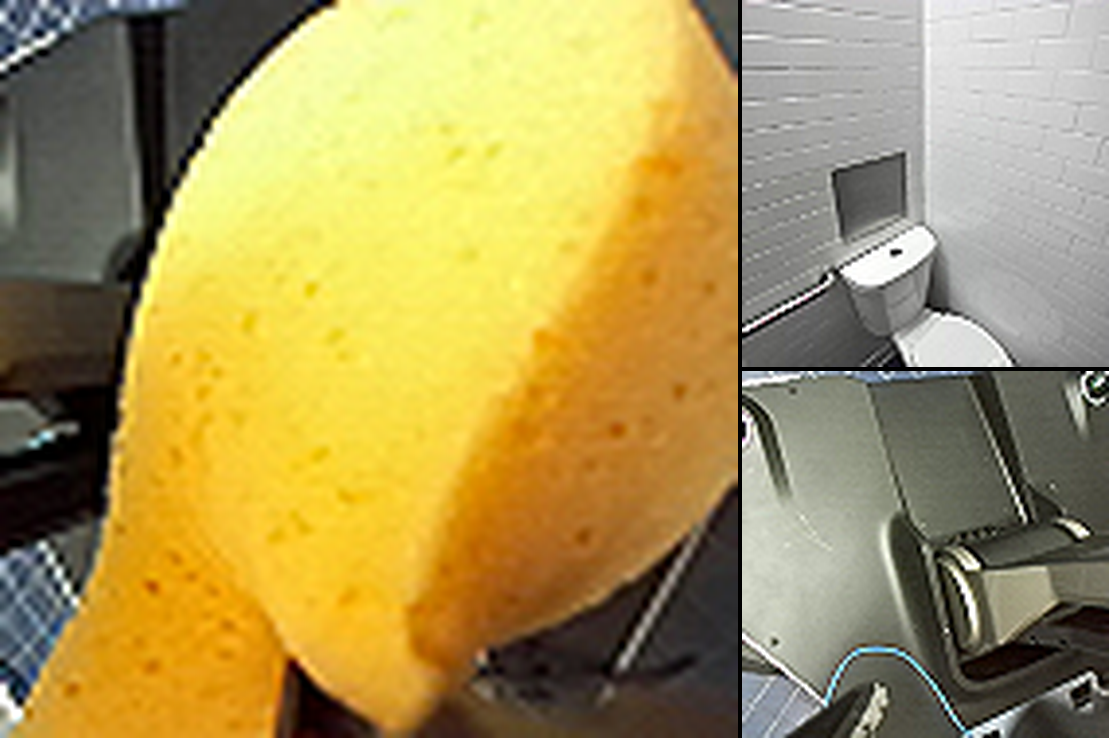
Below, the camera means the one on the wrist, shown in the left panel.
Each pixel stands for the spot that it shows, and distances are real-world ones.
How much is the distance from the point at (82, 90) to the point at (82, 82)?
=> approximately 0.6 cm
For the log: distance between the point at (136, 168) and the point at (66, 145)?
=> approximately 7.6 cm
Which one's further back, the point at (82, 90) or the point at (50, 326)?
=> the point at (82, 90)
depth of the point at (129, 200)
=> approximately 49.0 cm
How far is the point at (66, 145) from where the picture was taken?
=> approximately 51.3 cm
